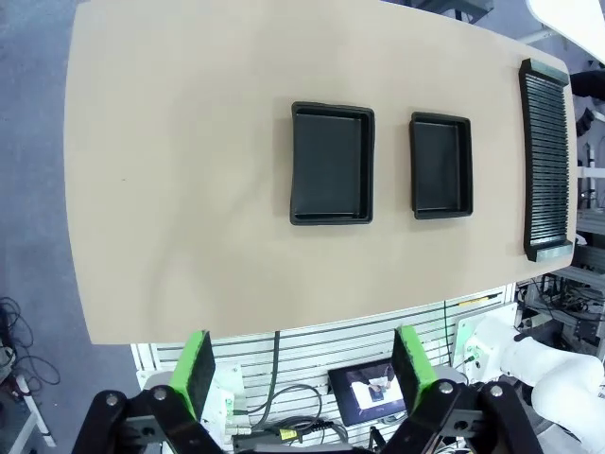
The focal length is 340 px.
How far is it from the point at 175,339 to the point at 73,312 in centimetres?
114.3

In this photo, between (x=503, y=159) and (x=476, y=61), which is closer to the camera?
(x=476, y=61)

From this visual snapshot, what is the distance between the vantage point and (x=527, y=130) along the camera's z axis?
0.644 meters

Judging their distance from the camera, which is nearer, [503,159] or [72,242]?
[72,242]

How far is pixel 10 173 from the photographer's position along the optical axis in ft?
3.657

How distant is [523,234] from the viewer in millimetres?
696

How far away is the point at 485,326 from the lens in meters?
0.839

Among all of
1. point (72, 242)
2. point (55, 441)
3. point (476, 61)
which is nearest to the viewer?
point (72, 242)

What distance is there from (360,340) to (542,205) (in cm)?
55.3

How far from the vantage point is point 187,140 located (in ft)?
1.611

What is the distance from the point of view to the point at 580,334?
139.7 cm

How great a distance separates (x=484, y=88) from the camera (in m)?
0.611

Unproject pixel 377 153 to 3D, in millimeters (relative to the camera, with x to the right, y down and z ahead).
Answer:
(130, -134, 572)

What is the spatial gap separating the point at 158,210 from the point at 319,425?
0.653 m

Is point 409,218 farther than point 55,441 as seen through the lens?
No

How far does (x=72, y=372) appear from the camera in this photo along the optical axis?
51.92 inches

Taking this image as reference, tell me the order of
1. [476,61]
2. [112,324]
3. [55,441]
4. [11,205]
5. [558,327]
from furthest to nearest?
[558,327], [55,441], [11,205], [476,61], [112,324]

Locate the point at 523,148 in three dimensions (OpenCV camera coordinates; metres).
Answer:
(0.514, -0.190, 0.661)

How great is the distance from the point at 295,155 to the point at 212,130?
0.135 metres

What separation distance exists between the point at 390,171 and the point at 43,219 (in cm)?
144.1

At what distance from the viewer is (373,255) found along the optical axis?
60.0 centimetres

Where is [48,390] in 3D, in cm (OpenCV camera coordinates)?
(-134.4, 84.3, 129.3)

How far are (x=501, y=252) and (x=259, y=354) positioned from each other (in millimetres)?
592
